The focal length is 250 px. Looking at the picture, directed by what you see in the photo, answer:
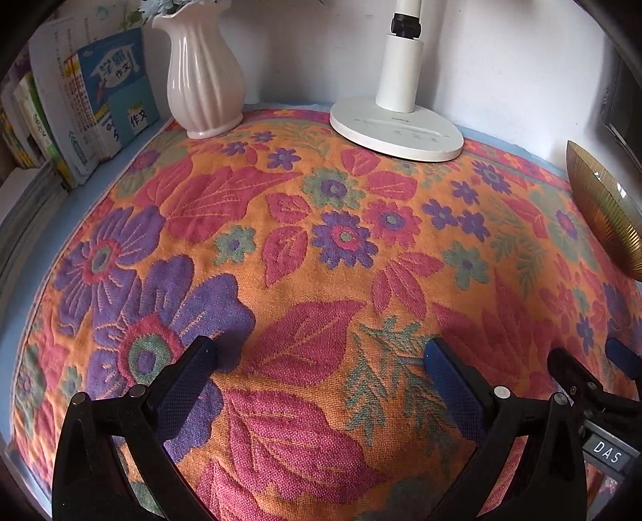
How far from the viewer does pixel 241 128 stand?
23.8 centimetres

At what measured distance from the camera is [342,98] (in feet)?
1.011

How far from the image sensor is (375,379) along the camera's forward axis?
99 mm

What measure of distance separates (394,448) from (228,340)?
9.0 centimetres

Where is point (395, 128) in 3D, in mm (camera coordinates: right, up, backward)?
(78, 140, -210)

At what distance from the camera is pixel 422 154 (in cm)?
19.3

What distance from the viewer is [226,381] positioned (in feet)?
0.316

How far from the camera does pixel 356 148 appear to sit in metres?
0.207

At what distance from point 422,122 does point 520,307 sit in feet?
0.722

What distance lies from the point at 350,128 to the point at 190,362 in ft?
0.744

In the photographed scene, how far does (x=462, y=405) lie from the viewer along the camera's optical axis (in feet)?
0.216

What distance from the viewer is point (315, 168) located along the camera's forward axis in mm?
185

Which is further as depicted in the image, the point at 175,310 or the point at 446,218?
the point at 446,218

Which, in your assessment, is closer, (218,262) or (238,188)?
(218,262)

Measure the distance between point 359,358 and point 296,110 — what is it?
0.288 m

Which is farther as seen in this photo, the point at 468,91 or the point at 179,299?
the point at 468,91

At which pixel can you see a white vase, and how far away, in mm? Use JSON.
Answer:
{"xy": [205, 80], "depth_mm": 175}

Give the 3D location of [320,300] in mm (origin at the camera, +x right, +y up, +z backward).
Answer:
(1, -16, -121)
